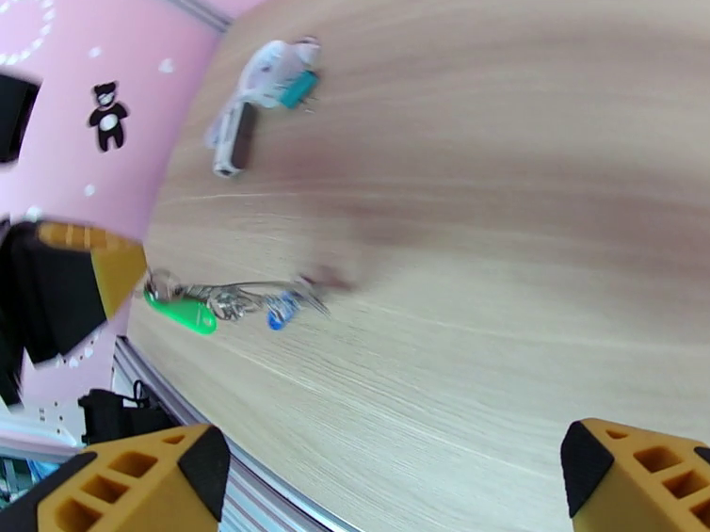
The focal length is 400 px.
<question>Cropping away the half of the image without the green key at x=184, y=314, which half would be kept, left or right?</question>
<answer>Left.</answer>
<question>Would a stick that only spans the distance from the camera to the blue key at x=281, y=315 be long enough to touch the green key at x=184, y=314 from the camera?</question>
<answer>Yes.</answer>
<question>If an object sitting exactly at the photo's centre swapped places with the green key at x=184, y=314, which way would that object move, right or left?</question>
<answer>Left.</answer>
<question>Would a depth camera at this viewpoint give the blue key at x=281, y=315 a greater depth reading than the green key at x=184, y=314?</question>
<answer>Yes.</answer>
